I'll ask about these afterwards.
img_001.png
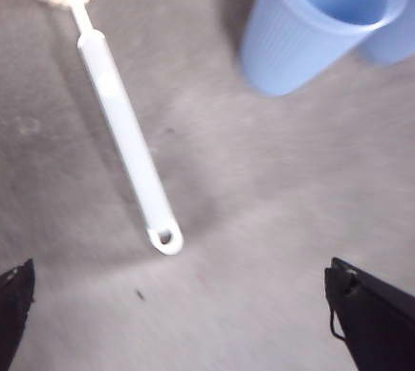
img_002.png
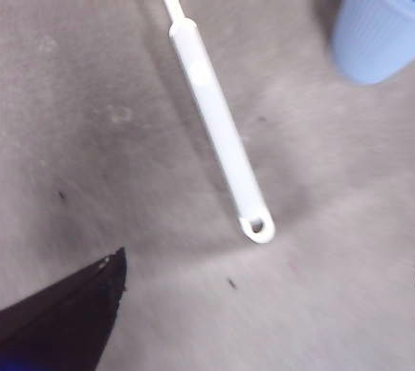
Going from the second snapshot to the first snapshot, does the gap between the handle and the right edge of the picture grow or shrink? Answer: grow
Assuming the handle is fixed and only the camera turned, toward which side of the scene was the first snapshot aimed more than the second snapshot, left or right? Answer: right
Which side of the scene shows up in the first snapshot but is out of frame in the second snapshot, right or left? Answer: right
